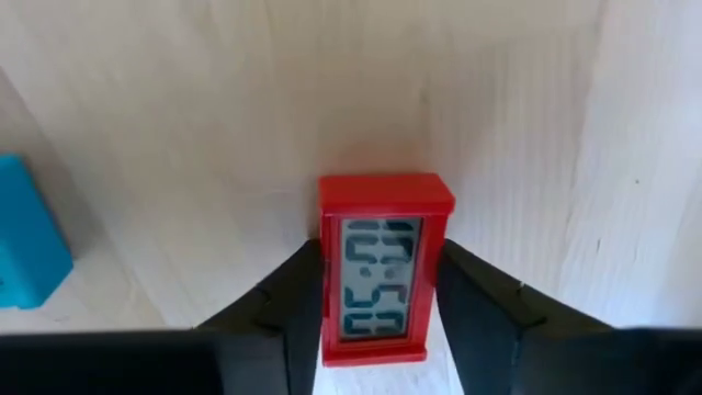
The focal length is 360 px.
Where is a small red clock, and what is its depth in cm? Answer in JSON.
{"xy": [383, 267], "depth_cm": 10.3}
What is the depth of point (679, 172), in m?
0.123
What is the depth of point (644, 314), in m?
0.159
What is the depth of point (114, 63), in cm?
8.0
